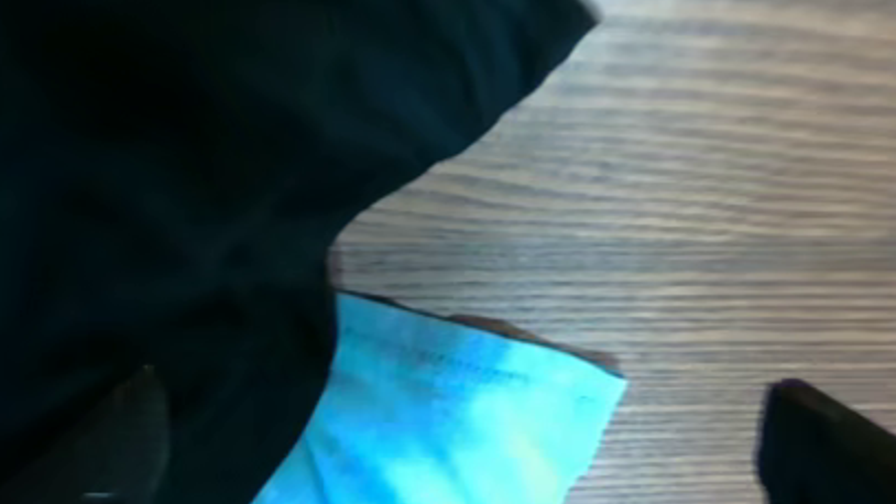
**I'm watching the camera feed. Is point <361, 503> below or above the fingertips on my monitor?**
Point <361, 503> appears below the fingertips in the photo.

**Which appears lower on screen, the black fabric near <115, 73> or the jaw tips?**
In the photo, the jaw tips appear lower than the black fabric near <115, 73>.

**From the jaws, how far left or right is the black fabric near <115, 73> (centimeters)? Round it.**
Best guess: 8 centimeters to the left.

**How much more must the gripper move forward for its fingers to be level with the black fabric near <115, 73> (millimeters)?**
The black fabric near <115, 73> is 84 millimeters ahead.

